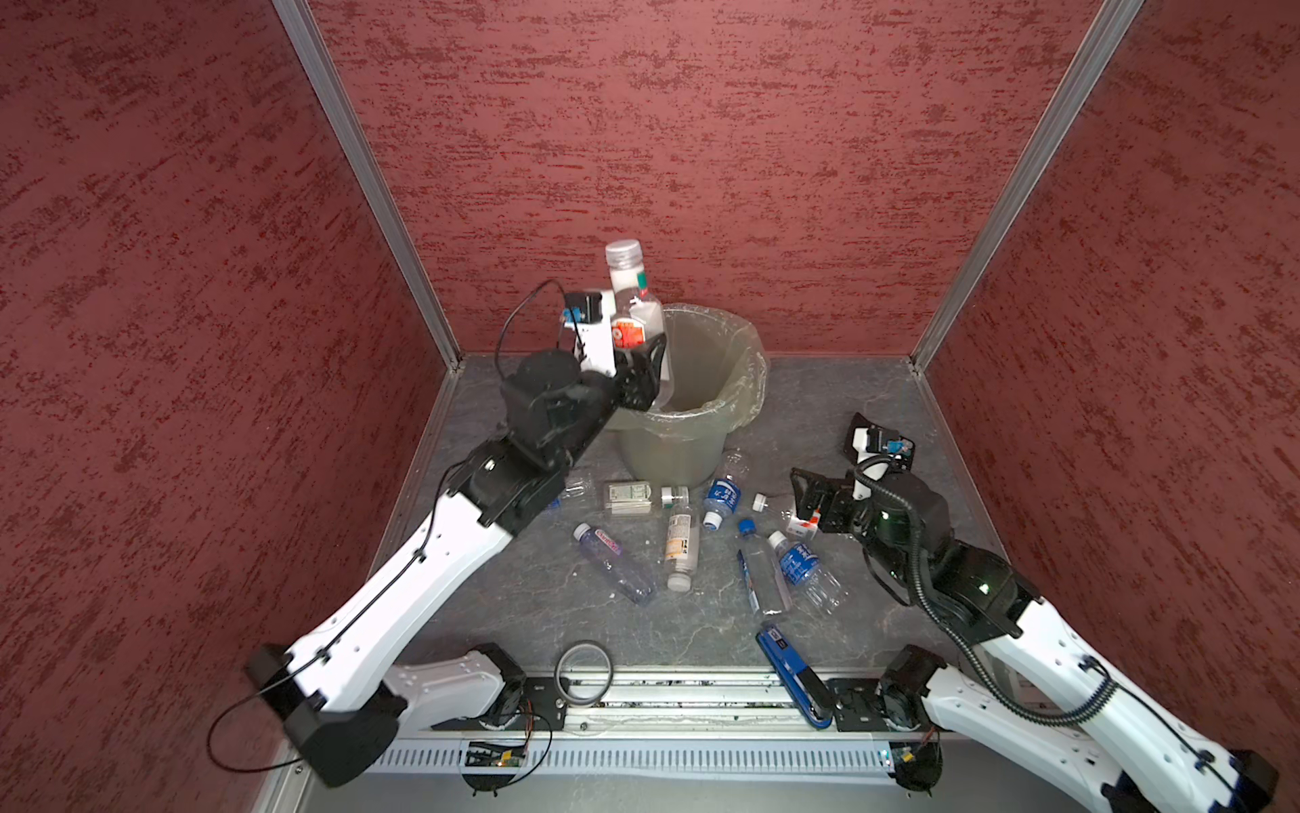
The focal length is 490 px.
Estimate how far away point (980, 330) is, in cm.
105.2
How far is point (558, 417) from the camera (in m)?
0.451
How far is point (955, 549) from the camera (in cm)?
53.7
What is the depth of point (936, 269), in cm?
107.2
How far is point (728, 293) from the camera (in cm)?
111.8
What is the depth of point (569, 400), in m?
0.442
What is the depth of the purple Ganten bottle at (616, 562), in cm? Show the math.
True span ≈ 19.5 cm
Edges: (577, 523), (654, 600)
Span in the image = √((654 − 577)² + (600 − 523)²) = 109 px
Depth = focal length × true span / span in the image = 490 × 19.5 / 109 = 87.7 cm
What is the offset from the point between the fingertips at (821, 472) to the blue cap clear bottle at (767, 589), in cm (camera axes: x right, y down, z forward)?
-5.0, 22.6, 14.4
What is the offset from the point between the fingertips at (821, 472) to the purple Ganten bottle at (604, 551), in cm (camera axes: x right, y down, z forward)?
-33.7, 16.1, 15.0
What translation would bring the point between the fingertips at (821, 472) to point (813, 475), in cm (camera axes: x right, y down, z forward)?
-3.8, -0.9, -8.5
